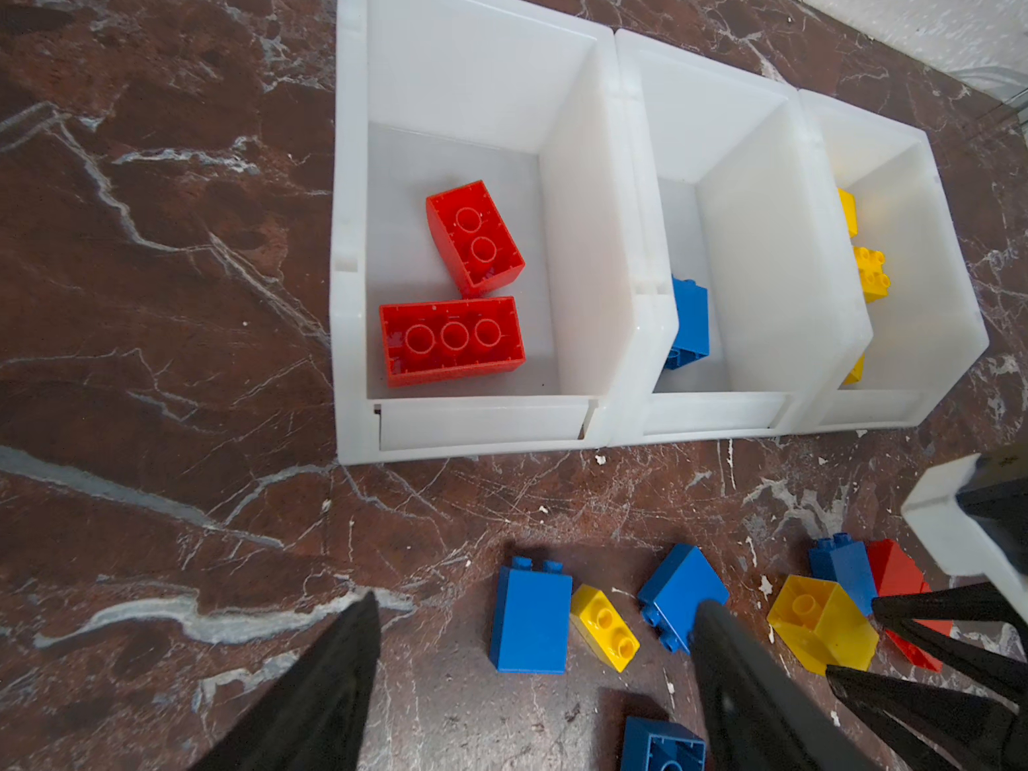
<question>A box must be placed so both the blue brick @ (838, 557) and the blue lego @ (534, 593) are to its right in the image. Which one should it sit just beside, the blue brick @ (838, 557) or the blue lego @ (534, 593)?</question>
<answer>The blue lego.</answer>
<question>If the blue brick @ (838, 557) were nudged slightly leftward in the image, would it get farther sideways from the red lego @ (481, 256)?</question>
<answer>No.</answer>
